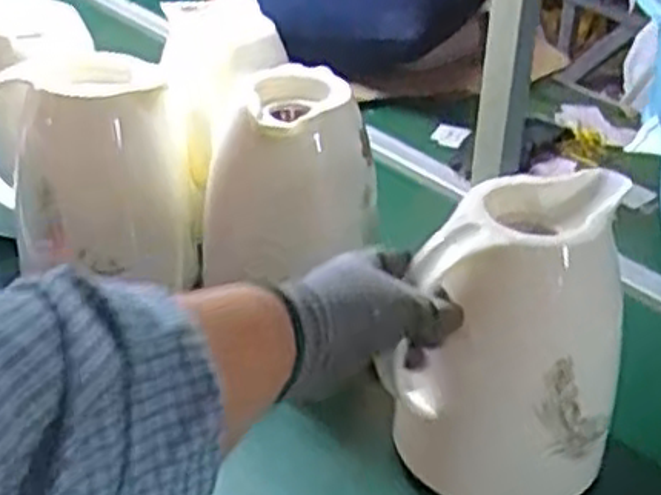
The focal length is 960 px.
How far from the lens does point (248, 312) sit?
43.7cm

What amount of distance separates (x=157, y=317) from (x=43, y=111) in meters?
0.411

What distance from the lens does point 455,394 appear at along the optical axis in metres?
0.602

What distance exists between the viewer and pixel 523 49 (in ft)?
3.149

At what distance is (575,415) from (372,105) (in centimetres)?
57.1

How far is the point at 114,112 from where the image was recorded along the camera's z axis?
73.4 cm

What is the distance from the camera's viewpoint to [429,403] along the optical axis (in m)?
0.605

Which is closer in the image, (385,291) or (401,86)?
(385,291)

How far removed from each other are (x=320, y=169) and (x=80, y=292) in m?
0.425

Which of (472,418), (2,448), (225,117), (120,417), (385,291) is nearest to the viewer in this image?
(2,448)

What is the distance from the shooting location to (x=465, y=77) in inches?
44.52

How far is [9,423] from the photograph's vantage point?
0.303m

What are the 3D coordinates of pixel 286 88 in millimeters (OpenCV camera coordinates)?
(-33, -120, 730)

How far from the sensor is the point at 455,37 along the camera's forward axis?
1.138 meters

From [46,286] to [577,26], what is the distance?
100.52 inches

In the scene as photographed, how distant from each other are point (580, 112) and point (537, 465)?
64.9 cm

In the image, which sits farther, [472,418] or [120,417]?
[472,418]

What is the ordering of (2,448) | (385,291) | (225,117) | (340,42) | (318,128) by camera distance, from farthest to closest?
(340,42)
(225,117)
(318,128)
(385,291)
(2,448)

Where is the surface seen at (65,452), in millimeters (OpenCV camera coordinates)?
(-83, 65, 310)

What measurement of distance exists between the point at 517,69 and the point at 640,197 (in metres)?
0.180

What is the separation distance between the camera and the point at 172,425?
0.362m

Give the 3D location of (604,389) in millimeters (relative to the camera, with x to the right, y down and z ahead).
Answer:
(177, 92, 614)

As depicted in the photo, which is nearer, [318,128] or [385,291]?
[385,291]
